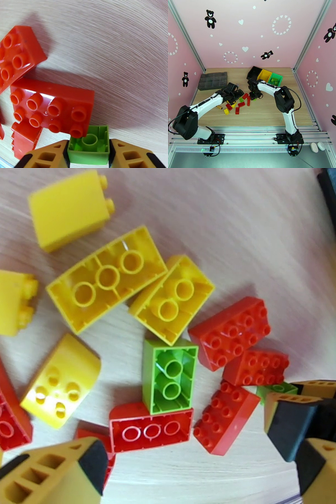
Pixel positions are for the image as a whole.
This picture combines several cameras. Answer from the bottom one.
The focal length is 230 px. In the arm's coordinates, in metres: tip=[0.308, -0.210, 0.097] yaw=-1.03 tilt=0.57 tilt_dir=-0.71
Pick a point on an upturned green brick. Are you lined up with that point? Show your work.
Upturned green brick: at (170, 375)
Going straight down, the gripper lands at: (144, 385)
Gap right in the image ≈ 0.017 m
Gap up in the image ≈ 0.006 m
Image right, in the arm's axes = (cos(yaw), sin(yaw)) = (cos(-1.03), sin(-1.03)) = (0.515, -0.857)
Image up, in the arm's axes = (-sin(yaw), cos(yaw)) = (0.857, 0.515)
Move = gap right × image right + gap up × image up = 0.017 × (0.515, -0.857) + 0.006 × (0.857, 0.515) = (0.014, -0.011) m
Target = tip + move = (0.308, -0.210) + (0.014, -0.011) = (0.322, -0.221) m
Distance to move = √(0.014² + (-0.011)²) = 0.018 m
Lined up (within 0.02 m)? 0.018 < 0.02, so yes
